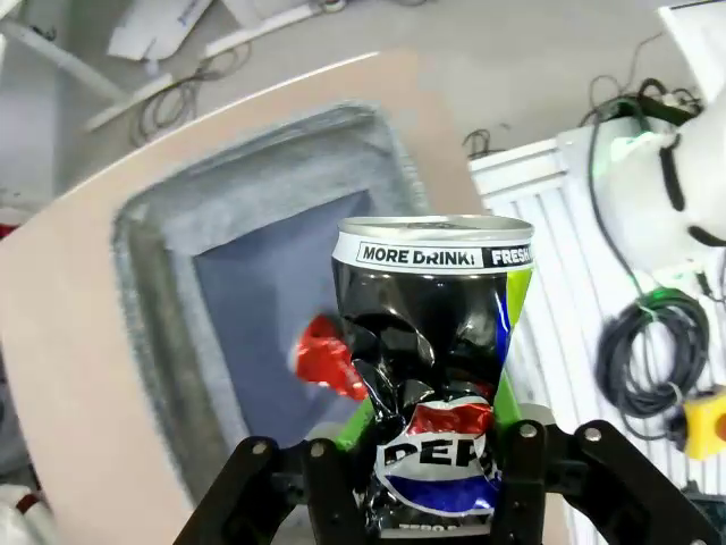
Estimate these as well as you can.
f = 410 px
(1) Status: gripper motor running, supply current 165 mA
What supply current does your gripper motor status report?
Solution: The reported supply current is 165 mA.
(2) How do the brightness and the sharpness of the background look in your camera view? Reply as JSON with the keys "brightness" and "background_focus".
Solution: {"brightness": "bright", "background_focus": "slightly blurry"}
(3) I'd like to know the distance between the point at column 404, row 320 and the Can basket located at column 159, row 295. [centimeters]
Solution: 28.0cm.
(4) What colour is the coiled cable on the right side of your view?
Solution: The coiled cable is black.
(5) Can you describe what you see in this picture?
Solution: My gripper is holding a crushed black Pepsi can above a grey fabric-lined bin with a crumpled red object inside, with cables and white equipment nearby.
